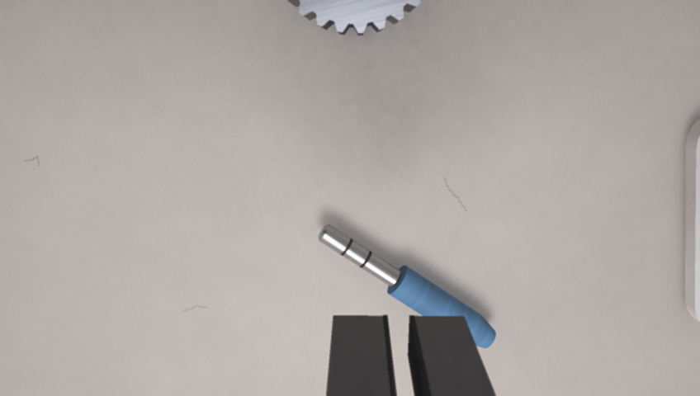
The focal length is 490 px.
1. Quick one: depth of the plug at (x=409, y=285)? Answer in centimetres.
~15.7 centimetres.
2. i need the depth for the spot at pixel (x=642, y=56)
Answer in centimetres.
~14.6 centimetres.
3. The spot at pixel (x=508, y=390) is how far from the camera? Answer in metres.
~0.180 metres.
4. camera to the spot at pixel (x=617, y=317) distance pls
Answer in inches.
~6.7 inches.
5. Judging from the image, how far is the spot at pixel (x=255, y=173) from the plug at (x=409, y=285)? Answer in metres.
~0.062 metres.
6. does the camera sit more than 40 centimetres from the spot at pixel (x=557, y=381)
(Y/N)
N.
